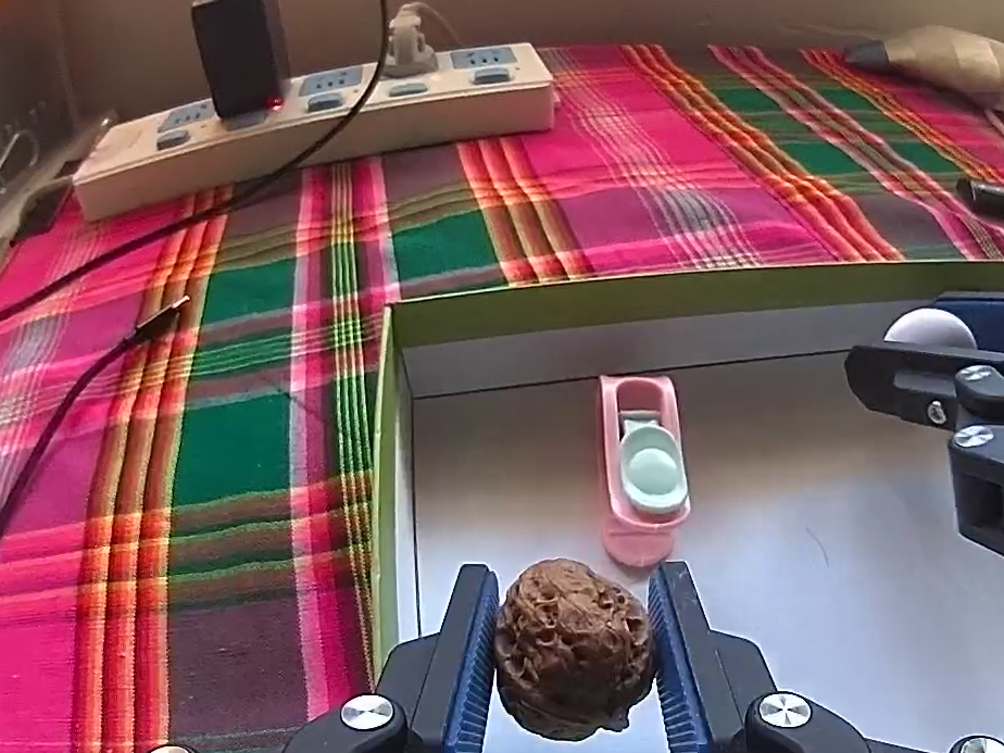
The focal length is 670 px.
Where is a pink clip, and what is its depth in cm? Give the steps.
Location: (639, 406)
Opposite edges: (602, 472), (683, 470)
Apparent size = √((683 - 602)² + (472 - 470)²) = 81 px
Physical size ≈ 1.8 cm
Distance from the camera = focal length × physical size / apparent size = 670 × 1.8 / 81 = 14.9 cm
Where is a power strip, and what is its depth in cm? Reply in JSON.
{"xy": [175, 152], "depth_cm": 26.3}
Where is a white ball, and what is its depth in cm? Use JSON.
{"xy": [924, 328], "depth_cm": 14.8}
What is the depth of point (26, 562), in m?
0.14
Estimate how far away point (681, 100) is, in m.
0.34
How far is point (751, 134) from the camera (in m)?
0.31
